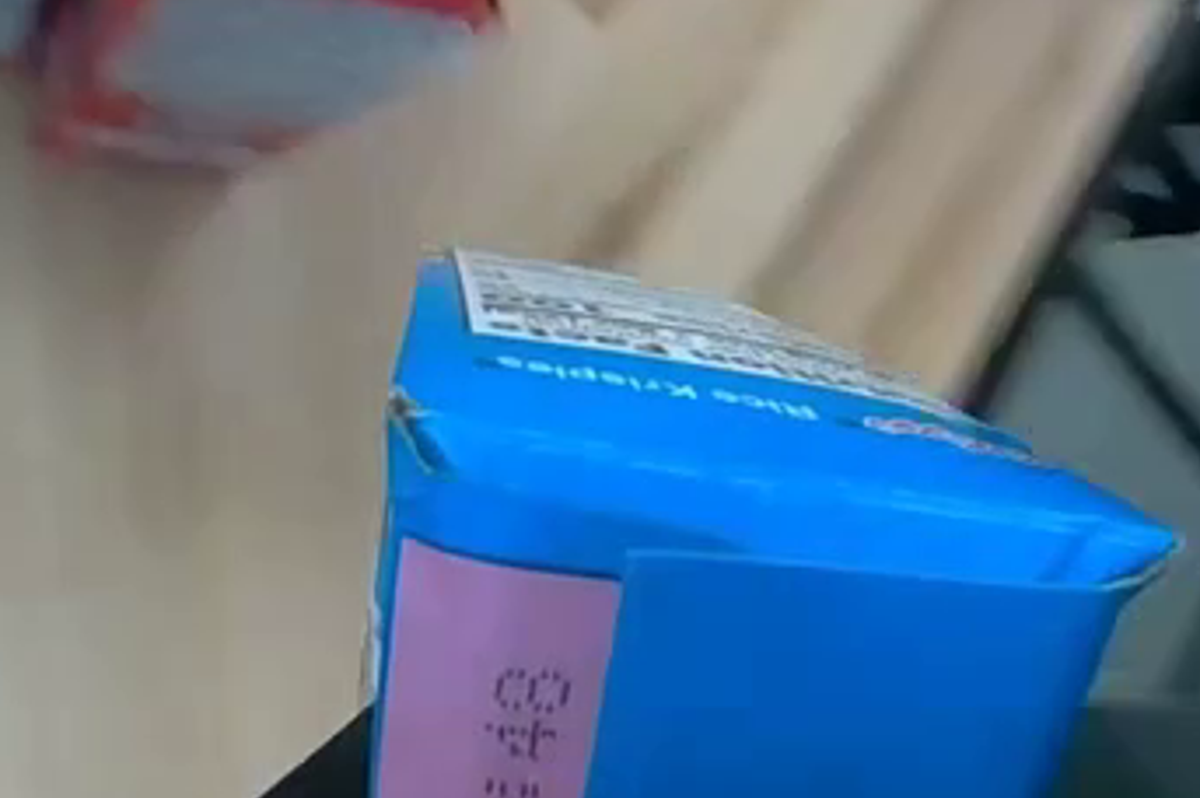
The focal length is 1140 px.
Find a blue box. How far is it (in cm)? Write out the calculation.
Position in the image: (757, 764)
Edges: (376, 714), (1057, 758)
Apparent size = √((1057 − 376)² + (758 − 714)²) = 682 px
True size ≈ 3.4 cm
Depth = focal length × true size ÷ apparent size = 1140 × 3.4 ÷ 682 = 5.7 cm
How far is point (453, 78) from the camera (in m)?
0.311
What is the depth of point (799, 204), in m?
0.371
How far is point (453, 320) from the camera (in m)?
0.082
